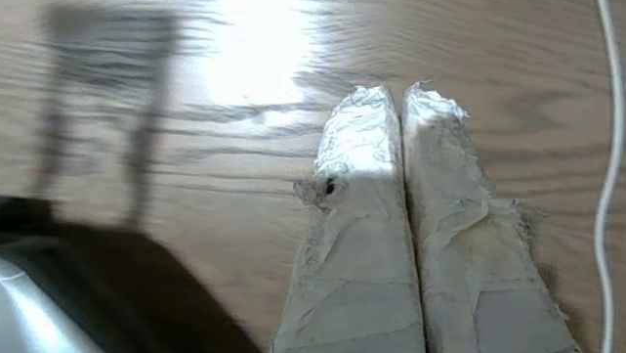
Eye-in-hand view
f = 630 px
Measured from the camera, the surface at column 184, row 241 is 62.2 cm away.
The camera sees the surface at column 613, row 183 at a depth of 58.0 cm.
The surface at column 184, row 241 and the surface at column 69, row 156 sit about 13.9 cm from each other.
Seen from the camera, the surface at column 52, row 324 lies at a depth of 37.4 cm.
The range from the camera to the surface at column 176, row 41 is 61.0 cm.
From the lens, the surface at column 89, row 21 is about 61.5 cm away.
